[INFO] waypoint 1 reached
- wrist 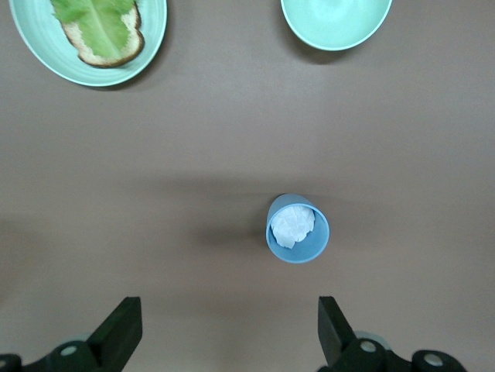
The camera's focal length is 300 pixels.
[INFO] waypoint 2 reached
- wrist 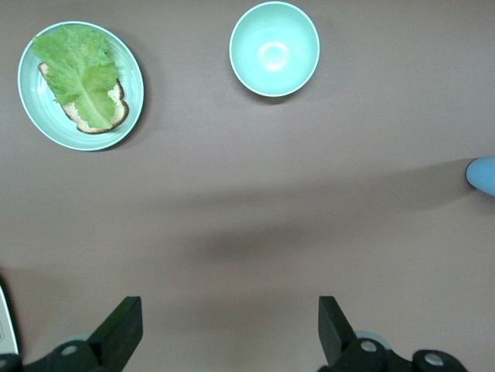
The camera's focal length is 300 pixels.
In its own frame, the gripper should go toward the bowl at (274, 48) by 49 millimetres right and 261 millimetres up.
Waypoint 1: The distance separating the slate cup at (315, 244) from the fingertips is 254 millimetres.
